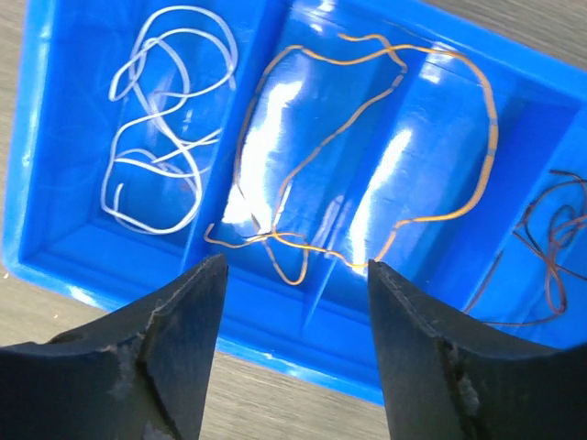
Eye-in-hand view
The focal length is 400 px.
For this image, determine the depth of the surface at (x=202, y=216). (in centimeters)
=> 24.6 centimeters
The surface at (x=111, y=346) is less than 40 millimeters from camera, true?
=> no
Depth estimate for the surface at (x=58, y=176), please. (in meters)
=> 0.223 meters
